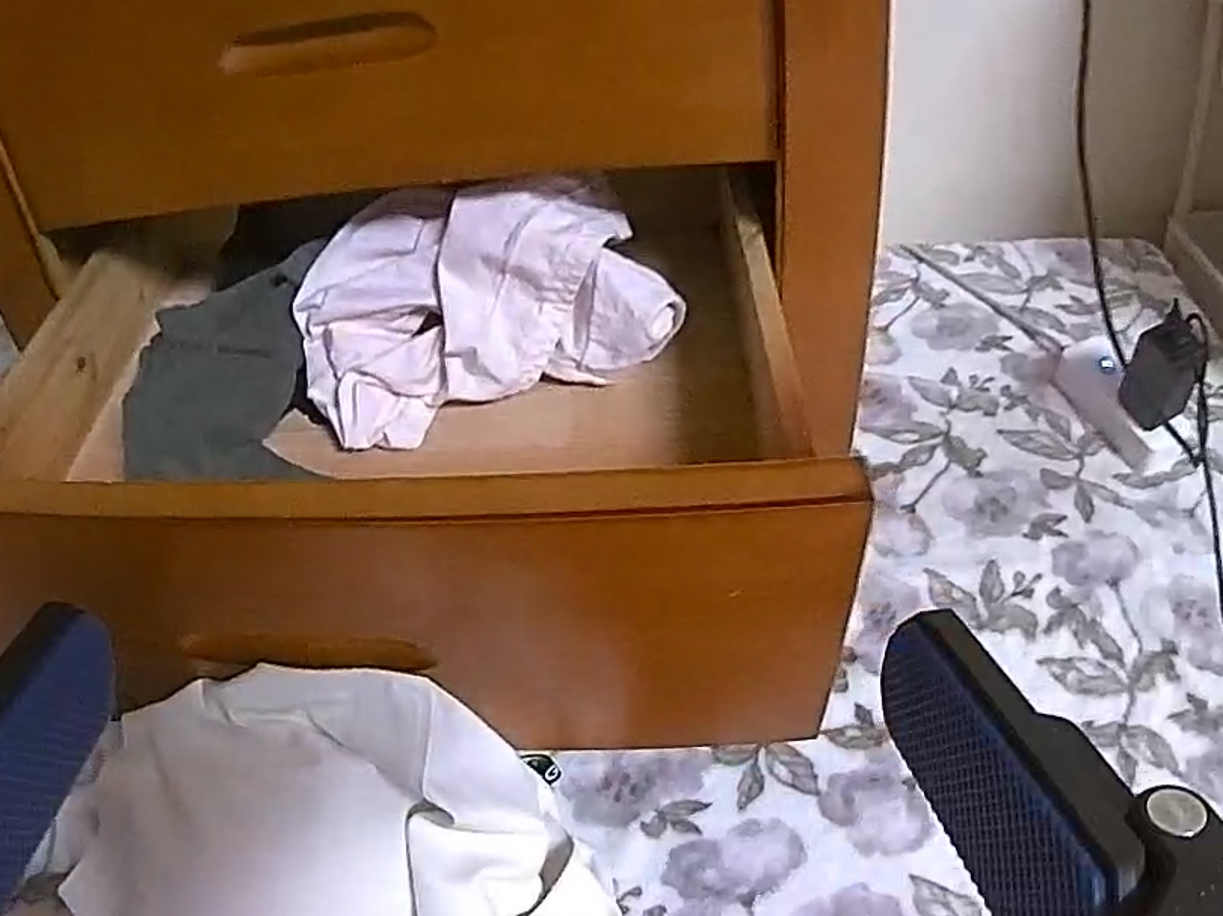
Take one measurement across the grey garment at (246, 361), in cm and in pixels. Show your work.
Real size ≈ 8.2 cm
Edges: (139, 363), (304, 361)
Apparent size = √((304 - 139)² + (363 - 361)²) = 165 px
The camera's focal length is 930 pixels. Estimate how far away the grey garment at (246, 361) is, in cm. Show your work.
Depth = focal length × real size / apparent size = 930 × 8.2 / 165 = 46.2 cm
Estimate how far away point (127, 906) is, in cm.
28.6
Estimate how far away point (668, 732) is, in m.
0.332
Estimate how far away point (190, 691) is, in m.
0.326
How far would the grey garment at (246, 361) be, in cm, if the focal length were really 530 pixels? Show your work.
Depth = focal length × real size / apparent size = 530 × 8.2 / 165 = 26.3 cm
